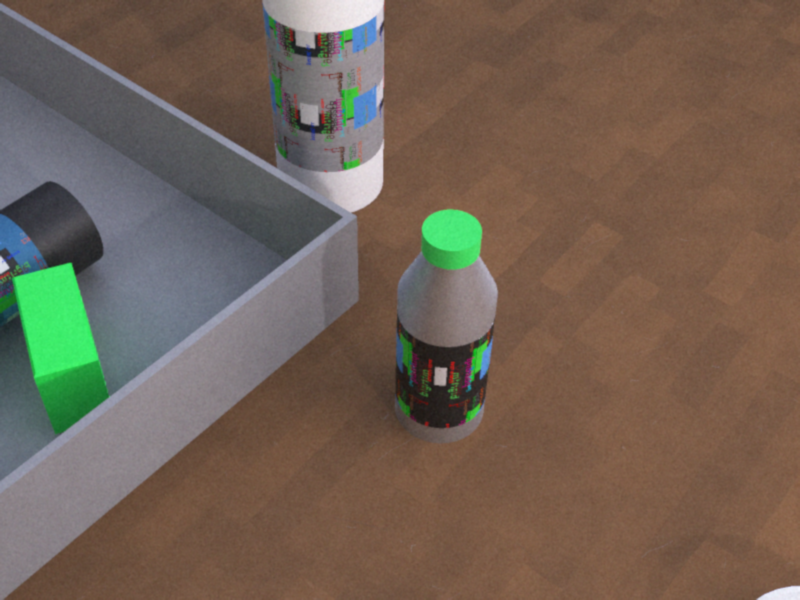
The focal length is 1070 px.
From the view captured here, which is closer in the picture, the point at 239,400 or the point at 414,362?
the point at 414,362

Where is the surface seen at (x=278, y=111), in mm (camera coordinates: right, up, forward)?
(-80, 125, 710)

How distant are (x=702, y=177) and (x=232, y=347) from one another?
15.14 inches

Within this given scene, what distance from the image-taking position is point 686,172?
2.606 ft

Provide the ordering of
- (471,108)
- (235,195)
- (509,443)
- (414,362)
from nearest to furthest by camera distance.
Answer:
1. (414,362)
2. (509,443)
3. (235,195)
4. (471,108)

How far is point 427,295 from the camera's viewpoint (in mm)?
548

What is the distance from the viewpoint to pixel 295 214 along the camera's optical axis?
2.234ft

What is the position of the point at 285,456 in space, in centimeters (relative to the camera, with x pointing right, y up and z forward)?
(-6.6, -9.0, 61.8)

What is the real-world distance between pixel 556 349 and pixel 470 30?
357 mm

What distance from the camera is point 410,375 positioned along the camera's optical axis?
1.942 feet

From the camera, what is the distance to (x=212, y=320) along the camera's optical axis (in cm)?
58.8

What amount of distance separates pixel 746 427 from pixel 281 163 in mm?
352

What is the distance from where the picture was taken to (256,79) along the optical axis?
2.833 ft

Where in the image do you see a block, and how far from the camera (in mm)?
[60,345], 596 mm

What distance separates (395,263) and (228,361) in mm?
159

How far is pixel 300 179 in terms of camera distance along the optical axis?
738 millimetres

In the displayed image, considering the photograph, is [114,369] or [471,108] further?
[471,108]

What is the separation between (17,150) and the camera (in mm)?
794
